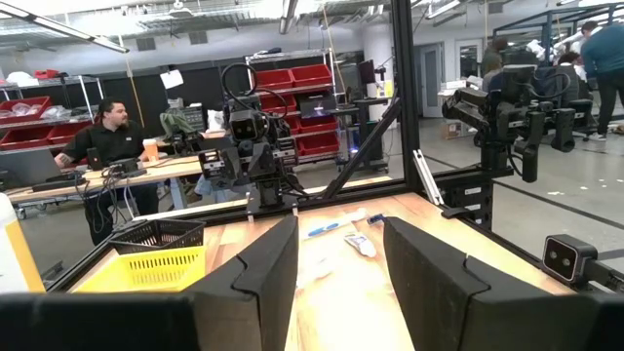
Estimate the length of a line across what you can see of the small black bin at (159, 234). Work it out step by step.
Actual span ≈ 18.0 cm
Opposite edges: (110, 240), (202, 230)
Span in pixels = sqrt((202 - 110)^2 + (240 - 230)^2) = 93 px
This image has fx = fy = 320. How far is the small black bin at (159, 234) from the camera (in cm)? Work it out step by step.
Depth = focal length * actual span / span in pixels = 320 * 18.0 / 93 = 61.9 cm
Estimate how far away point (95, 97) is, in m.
3.884
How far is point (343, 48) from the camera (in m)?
4.615
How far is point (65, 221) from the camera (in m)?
3.518
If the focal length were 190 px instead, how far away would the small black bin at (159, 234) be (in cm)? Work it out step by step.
Depth = focal length * actual span / span in pixels = 190 * 18.0 / 93 = 36.8 cm
